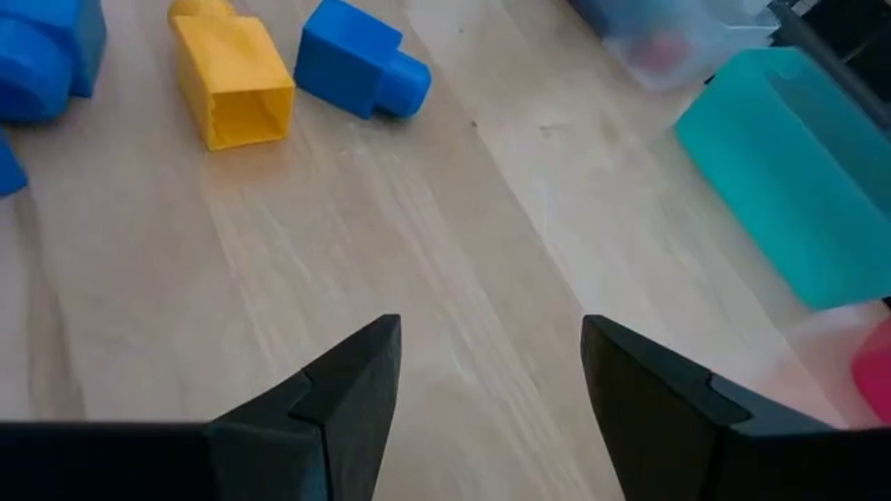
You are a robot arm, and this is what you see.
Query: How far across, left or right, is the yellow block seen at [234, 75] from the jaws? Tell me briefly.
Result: Probably 8.6 cm left.
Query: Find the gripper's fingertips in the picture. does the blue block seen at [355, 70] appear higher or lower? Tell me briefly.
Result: The blue block seen at [355, 70] is higher in the picture.
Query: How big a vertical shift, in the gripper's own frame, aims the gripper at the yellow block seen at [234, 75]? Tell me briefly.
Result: Should be 5.8 cm up.
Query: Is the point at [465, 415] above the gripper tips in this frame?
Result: No.
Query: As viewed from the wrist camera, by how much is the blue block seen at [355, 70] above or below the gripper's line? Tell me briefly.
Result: Just 6.1 cm up.
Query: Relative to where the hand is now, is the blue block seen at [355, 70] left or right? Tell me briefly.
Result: The blue block seen at [355, 70]? left.
